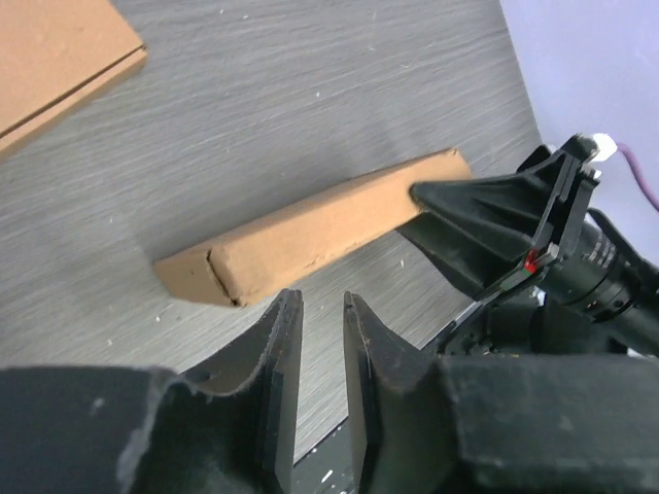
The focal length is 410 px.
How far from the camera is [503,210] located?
25.7cm

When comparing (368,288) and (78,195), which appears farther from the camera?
(368,288)

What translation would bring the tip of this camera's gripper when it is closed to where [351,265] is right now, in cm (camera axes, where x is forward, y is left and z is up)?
(25.1, -2.4, 0.3)

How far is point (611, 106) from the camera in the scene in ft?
1.856

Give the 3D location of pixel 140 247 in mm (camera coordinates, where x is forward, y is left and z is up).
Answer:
(294, 139, 1)

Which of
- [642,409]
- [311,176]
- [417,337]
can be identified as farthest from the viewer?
[417,337]

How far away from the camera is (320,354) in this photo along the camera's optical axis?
0.374m

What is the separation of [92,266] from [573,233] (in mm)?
316

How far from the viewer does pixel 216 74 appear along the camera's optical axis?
333 mm

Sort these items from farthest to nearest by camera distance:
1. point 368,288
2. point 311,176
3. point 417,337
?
point 417,337 → point 368,288 → point 311,176

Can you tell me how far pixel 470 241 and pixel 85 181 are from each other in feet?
0.890

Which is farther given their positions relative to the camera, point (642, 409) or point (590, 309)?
point (590, 309)

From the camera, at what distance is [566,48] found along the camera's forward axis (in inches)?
22.49

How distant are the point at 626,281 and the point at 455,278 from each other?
4.22 inches

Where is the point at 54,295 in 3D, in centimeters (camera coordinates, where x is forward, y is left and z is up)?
(26.3, 18.2, -3.1)

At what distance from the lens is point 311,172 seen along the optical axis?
1.248 ft

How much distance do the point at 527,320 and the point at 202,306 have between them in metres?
0.351

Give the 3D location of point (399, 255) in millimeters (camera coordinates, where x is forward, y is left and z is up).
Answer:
(437, -74, -7)

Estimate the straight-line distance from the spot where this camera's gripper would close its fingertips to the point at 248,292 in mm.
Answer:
61

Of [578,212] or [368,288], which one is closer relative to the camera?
[578,212]

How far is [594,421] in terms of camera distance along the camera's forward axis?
0.031m

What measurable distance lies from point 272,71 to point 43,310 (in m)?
0.261

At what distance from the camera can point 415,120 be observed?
0.462 m

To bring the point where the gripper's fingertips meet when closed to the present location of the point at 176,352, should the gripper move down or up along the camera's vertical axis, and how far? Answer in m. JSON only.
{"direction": "down", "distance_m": 0.060}

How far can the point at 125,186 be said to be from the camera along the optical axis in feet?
0.953

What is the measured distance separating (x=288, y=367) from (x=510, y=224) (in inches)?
8.57

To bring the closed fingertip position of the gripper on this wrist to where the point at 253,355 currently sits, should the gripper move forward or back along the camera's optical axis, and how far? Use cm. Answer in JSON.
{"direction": "back", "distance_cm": 6.4}
